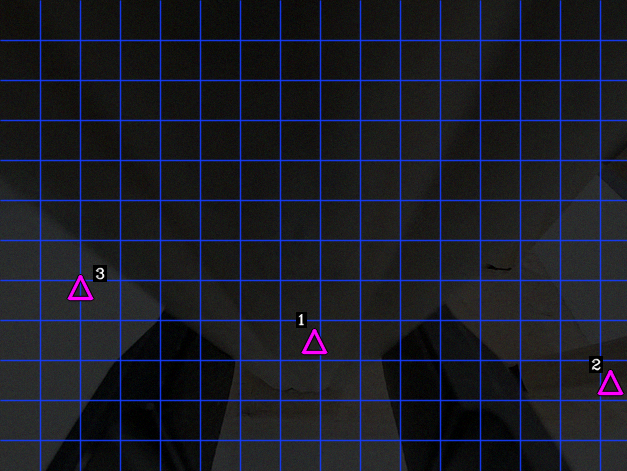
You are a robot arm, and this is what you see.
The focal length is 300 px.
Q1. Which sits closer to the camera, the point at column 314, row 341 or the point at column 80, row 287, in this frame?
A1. The point at column 314, row 341, I think.

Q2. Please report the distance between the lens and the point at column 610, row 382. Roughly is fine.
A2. Roughly 117 millimeters.

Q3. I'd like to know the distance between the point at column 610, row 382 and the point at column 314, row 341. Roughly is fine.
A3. 133 millimeters or so.

